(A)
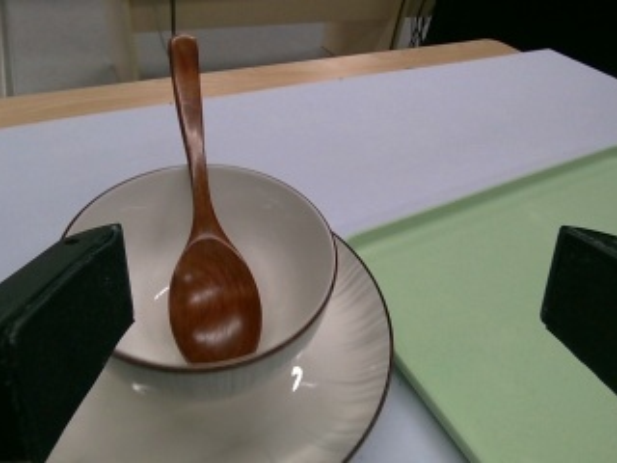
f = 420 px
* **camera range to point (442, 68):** 22 inches.
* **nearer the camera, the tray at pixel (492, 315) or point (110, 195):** Point (110, 195).
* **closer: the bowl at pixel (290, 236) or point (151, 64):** The bowl at pixel (290, 236).
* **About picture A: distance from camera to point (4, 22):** 81 inches.
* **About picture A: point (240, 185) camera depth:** 8 inches.
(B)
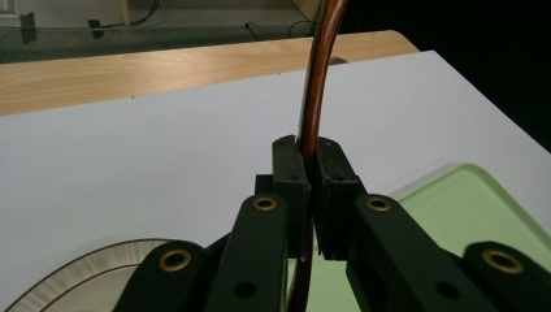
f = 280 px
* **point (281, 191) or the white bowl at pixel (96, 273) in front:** Point (281, 191).
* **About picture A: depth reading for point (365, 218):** 12 inches.
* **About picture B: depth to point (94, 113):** 12 inches.
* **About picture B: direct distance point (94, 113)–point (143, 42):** 51 inches.
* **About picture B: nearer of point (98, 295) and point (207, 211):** Point (98, 295).
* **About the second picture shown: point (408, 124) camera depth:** 17 inches.
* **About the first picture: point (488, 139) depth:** 17 inches.
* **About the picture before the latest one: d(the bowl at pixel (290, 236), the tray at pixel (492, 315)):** 6 inches.
